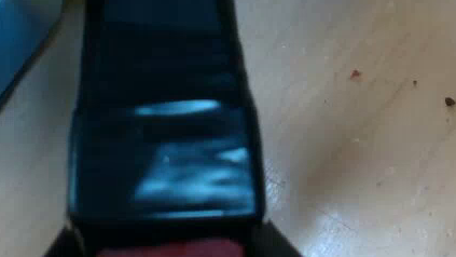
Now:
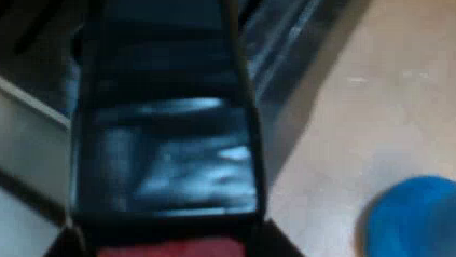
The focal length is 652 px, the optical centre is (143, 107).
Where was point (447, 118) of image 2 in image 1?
hidden
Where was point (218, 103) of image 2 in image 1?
moved
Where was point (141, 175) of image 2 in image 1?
moved
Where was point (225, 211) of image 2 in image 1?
moved
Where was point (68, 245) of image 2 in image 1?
on the gripper
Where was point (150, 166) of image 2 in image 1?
moved
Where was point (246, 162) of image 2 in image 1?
moved
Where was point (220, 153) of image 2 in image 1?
moved
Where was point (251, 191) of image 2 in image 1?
moved
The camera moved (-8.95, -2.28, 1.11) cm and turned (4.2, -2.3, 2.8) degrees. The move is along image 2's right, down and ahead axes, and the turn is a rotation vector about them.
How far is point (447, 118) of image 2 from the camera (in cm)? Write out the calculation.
In image 1: hidden, so can't triangulate
Estimated depth ≈ 27.1 cm
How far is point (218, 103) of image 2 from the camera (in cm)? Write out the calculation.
In image 1: it moved, so can't triangulate
Estimated depth ≈ 8.9 cm
